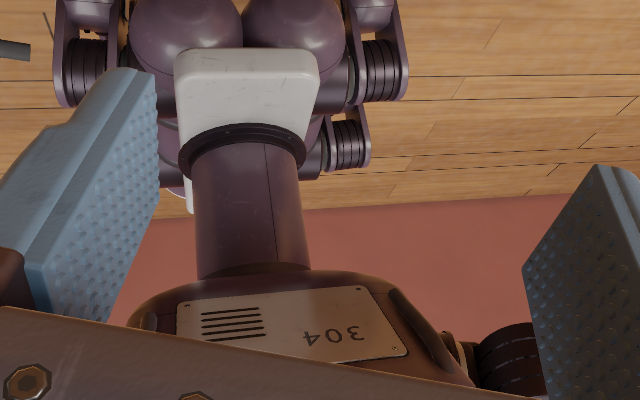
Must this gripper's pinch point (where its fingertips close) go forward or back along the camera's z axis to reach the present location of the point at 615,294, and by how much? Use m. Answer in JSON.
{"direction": "back", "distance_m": 0.027}

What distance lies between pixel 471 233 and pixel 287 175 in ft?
6.769

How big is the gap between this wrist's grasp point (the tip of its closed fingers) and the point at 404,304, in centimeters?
44.7

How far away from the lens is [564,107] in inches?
82.03

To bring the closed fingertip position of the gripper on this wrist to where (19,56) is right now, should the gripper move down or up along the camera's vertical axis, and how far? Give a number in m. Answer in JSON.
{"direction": "up", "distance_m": 0.093}

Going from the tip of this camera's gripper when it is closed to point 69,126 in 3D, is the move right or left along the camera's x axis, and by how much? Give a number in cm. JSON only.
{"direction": "left", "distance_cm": 5.3}

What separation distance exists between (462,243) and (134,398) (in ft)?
8.882

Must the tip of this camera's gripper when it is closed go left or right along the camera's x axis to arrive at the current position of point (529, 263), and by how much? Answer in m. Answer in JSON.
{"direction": "right", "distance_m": 0.043}

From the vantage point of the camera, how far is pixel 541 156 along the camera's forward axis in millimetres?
2448

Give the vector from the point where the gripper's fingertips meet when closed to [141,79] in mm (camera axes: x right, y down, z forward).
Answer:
(-45, -20, -19)

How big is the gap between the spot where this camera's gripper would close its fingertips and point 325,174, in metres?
2.174

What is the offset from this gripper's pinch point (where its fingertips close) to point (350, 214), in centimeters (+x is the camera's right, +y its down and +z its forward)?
(13.5, 7.3, 250.1)

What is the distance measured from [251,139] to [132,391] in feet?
2.419

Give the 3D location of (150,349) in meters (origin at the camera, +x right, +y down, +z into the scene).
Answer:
(-0.020, 0.017, 0.064)

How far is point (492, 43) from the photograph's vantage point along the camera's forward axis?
1.670 meters

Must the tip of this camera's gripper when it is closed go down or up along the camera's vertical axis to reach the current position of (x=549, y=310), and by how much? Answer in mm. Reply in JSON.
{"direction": "down", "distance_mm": 29}

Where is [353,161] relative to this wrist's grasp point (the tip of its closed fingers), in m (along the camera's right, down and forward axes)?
(0.054, -0.068, 0.919)

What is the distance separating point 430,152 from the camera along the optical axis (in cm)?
225.9

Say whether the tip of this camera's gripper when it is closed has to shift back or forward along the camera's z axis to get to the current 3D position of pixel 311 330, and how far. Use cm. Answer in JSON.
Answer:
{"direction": "forward", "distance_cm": 38.8}

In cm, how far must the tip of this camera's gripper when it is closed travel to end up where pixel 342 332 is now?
40.6
